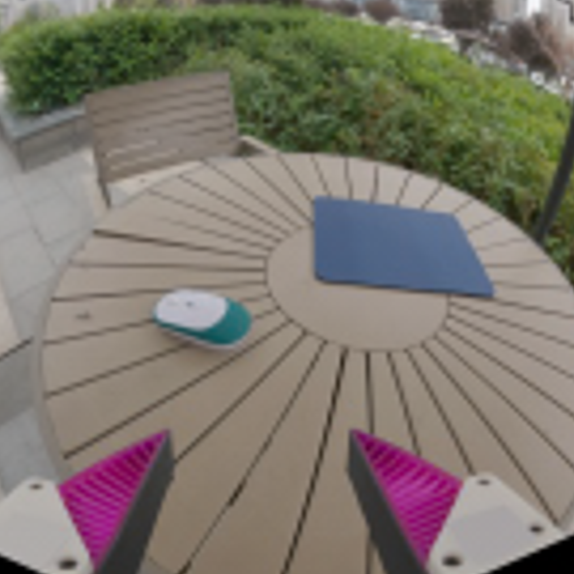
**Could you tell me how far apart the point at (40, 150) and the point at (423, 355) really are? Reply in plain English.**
The 3D distance between the point at (40, 150) and the point at (423, 355) comes to 3.059 meters.

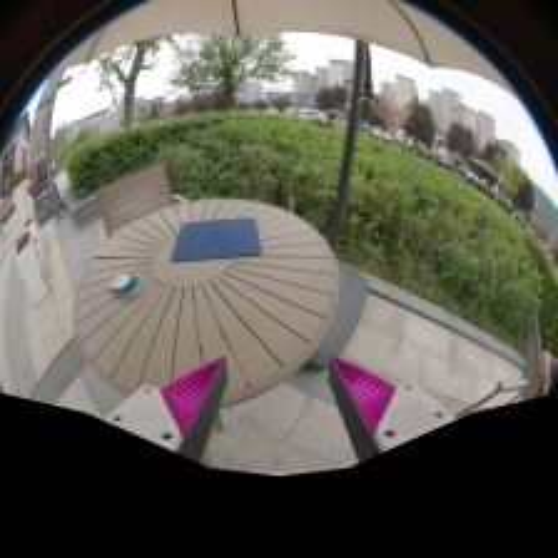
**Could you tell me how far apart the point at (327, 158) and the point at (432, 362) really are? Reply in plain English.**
The 3D distance between the point at (327, 158) and the point at (432, 362) comes to 1.758 meters.

